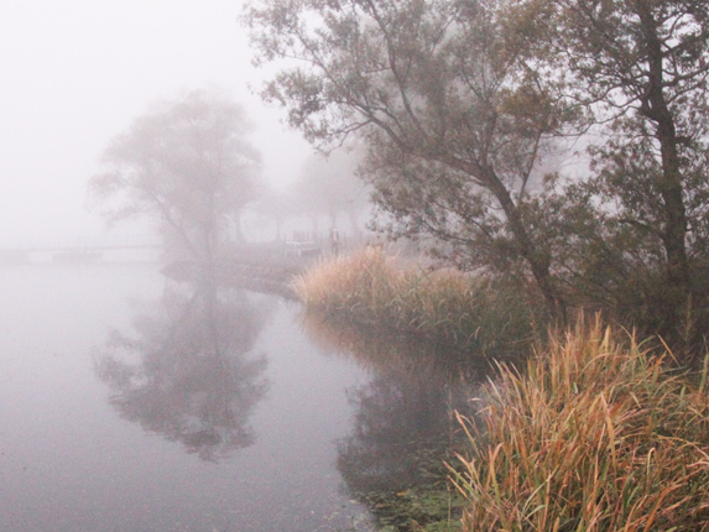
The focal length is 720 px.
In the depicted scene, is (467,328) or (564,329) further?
(467,328)

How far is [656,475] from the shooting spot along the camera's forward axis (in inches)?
134

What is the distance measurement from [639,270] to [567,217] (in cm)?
99

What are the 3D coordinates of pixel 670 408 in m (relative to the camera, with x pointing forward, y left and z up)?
(4.62, -2.10, -0.95)

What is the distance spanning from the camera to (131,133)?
36.0 metres

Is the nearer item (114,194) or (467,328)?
(467,328)

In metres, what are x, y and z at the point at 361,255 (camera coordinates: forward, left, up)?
(16.39, -0.19, 0.25)

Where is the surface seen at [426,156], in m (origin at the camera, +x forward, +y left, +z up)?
(9.85, -1.00, 1.52)

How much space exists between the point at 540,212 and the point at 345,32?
14.2 feet

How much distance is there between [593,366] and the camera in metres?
5.48

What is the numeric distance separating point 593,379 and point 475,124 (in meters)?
5.06

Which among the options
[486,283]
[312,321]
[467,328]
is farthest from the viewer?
[312,321]

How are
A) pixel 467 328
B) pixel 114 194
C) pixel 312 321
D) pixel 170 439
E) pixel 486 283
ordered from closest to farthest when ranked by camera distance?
pixel 170 439 < pixel 486 283 < pixel 467 328 < pixel 312 321 < pixel 114 194

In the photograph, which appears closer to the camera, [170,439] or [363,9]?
[170,439]

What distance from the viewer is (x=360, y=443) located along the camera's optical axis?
6.86 meters

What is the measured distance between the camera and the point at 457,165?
9.56 meters

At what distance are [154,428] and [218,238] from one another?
3245cm

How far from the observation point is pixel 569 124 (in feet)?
26.3

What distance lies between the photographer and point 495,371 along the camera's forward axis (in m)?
8.93

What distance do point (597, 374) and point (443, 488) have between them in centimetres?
150

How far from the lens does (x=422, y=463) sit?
20.3 ft

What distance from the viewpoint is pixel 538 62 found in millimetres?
7950

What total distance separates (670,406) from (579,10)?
4.72 metres
